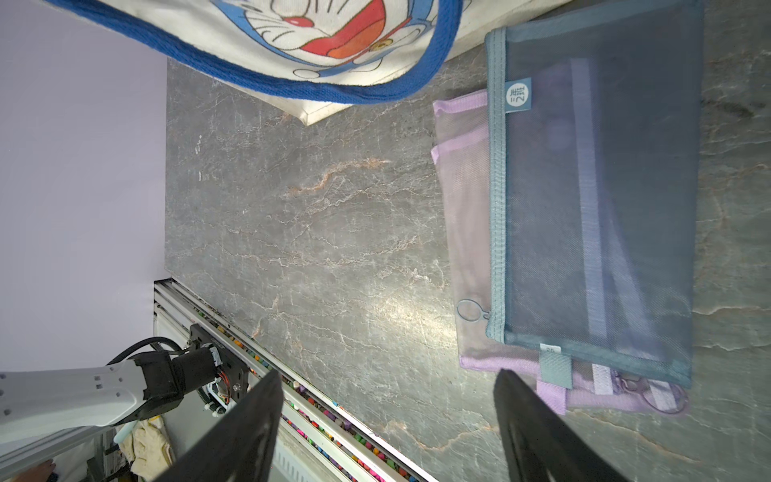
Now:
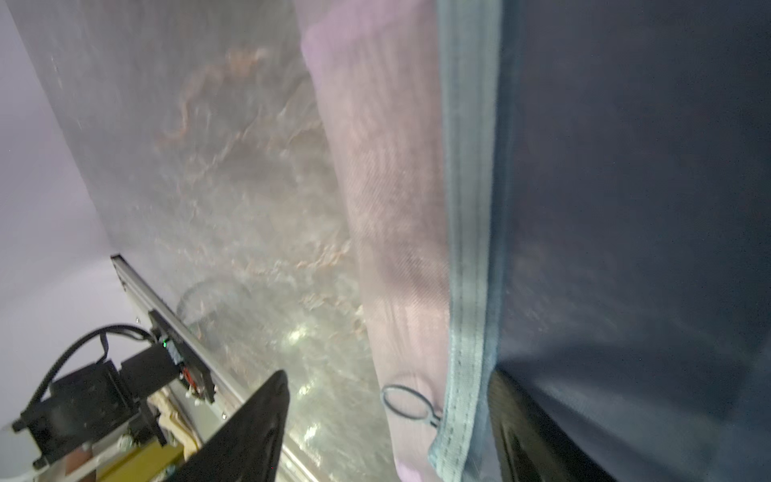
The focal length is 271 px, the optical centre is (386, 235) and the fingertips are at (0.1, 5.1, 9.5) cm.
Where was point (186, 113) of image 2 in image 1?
[326, 178]
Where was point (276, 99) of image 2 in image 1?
[389, 178]
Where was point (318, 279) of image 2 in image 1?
[391, 259]
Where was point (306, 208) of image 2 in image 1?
[394, 222]
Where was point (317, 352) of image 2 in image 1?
[379, 307]
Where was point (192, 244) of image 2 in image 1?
[289, 253]
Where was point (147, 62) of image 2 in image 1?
[305, 153]
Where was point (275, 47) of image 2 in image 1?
[394, 160]
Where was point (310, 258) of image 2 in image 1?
[389, 248]
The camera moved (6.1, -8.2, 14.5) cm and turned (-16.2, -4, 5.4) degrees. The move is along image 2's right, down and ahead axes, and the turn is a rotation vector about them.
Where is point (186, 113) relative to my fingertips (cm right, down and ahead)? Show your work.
Same point in image 1: (326, 178)
Lens distortion: small
Corrected for the turn = (326, 178) rotated by (16.2, 4, -5.4) degrees = (331, 98)
Disparity in x = 331 - 186 = 145 px
Pixels from centre = 331 - 386 = -55 px
Depth = (focal length * move right - pixels from centre * move ahead) / disparity = (271 * 6.1 - (-55) * 14.5) / 145 = (1653.1 - (-797.5)) / 145 = 2450.6 / 145 = 16.9 cm
Right of the camera ≈ -12.5 cm
Down from the camera ≈ -7.1 cm
Offset = (right, down, depth) - fingertips = (-12.5, -7.1, 16.9) - (0.1, 5.1, 9.5) = (-12.6, -12.2, 7.4) cm
Is that point where the fingertips would close? no
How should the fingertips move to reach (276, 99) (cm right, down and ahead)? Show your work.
Same point in image 1: (389, 178)
Lens distortion: small
Corrected for the turn = (389, 178) rotated by (16.2, 4, -5.4) degrees = (400, 89)
Disparity in x = 400 - 276 = 124 px
Pixels from centre = 400 - 386 = 14 px
Depth = (focal length * move right - pixels from centre * move ahead) / disparity = (271 * 6.1 - 14 * 14.5) / 124 = (1653.1 - 203) / 124 = 1450.1 / 124 = 11.7 cm
Right of the camera ≈ -4.8 cm
Down from the camera ≈ -5.5 cm
Offset = (right, down, depth) - fingertips = (-4.8, -5.5, 11.7) - (0.1, 5.1, 9.5) = (-4.9, -10.6, 2.2) cm
Is that point where the fingertips would close? no
